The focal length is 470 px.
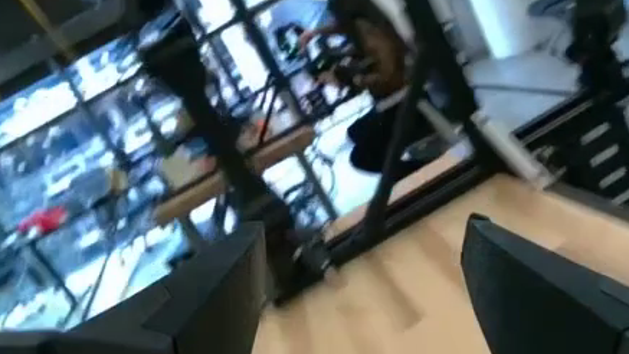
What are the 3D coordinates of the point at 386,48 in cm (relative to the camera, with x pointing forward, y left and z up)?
(225.5, -35.1, 63.2)

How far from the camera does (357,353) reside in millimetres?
539

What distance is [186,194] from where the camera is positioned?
78.48 inches

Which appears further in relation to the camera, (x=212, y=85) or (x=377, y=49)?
(x=377, y=49)

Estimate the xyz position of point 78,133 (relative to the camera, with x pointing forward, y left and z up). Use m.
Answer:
(3.841, 1.955, 0.367)

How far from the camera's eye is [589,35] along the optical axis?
73.7 cm

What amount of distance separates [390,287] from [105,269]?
408.7 cm

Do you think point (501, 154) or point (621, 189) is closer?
point (501, 154)

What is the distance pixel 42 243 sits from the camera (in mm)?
4031

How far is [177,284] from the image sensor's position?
74mm

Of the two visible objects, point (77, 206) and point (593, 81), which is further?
point (77, 206)

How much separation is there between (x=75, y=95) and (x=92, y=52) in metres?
0.377

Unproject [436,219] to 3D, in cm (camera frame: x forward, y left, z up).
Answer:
(72.4, -18.9, -6.5)

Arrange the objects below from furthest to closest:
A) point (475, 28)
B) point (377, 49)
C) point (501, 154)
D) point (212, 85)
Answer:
point (475, 28), point (377, 49), point (501, 154), point (212, 85)

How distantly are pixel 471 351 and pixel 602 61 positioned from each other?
569mm

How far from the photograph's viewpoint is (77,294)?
13.625 ft

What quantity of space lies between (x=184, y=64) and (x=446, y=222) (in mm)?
436

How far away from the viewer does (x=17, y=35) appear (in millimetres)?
3581

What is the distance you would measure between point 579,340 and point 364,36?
7.724 feet

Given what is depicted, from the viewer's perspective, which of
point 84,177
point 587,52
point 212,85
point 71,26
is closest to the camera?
point 212,85

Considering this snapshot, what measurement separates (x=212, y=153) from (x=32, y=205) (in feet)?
13.111

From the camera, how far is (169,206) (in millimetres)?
1953

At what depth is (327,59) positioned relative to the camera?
2.336m
